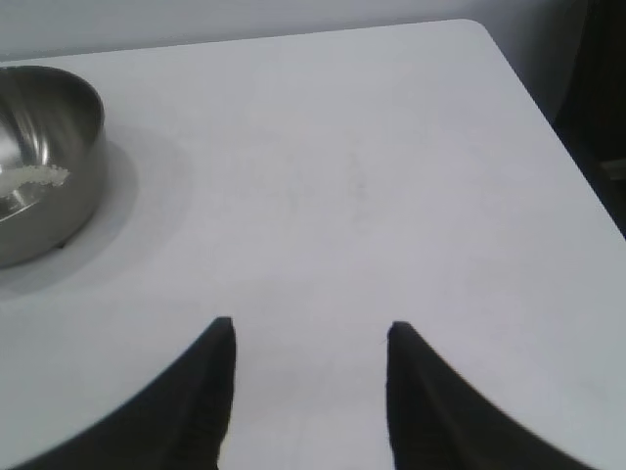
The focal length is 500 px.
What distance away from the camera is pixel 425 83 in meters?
0.51

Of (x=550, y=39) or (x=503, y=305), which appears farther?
(x=550, y=39)

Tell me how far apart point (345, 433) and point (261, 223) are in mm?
171

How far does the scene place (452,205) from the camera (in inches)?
15.83

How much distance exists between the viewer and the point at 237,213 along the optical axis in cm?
40.3

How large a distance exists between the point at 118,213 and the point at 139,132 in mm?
103

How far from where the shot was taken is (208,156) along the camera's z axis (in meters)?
0.45

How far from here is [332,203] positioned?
0.41m

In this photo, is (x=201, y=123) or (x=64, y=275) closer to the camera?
(x=64, y=275)

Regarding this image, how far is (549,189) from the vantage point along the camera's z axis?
41.0 cm

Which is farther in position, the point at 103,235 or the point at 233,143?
the point at 233,143

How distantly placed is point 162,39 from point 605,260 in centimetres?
51.7

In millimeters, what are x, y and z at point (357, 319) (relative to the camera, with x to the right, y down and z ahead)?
(28, 64, 337)

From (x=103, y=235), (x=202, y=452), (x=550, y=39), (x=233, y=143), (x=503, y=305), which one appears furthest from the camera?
(x=550, y=39)

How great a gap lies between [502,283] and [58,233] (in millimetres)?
315

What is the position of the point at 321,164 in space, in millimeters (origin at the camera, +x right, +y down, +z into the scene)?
(5, -52, 438)

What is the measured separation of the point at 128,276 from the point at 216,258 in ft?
0.21

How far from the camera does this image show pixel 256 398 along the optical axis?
0.30 m

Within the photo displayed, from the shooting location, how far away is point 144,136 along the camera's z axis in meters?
0.47

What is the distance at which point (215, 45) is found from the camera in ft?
1.88

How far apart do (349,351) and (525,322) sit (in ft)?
0.39

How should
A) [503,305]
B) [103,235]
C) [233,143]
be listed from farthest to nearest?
[233,143]
[103,235]
[503,305]

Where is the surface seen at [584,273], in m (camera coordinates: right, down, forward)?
(0.189, 0.035, 0.356)
